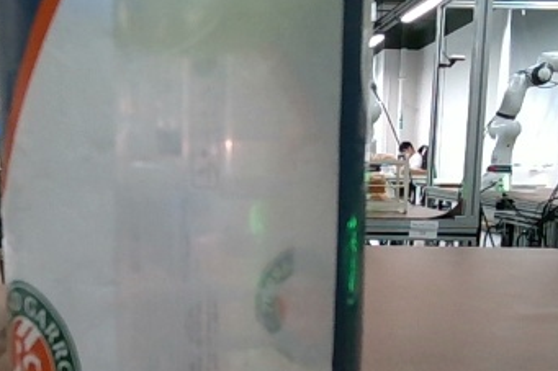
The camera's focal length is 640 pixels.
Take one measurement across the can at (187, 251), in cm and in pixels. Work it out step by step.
Real size ≈ 6.3 cm
Endpoints: (4, 251), (360, 251)
Apparent size = 360 − 4 = 356 px
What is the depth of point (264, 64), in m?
0.095
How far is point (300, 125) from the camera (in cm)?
9.9
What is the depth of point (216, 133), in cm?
9.5
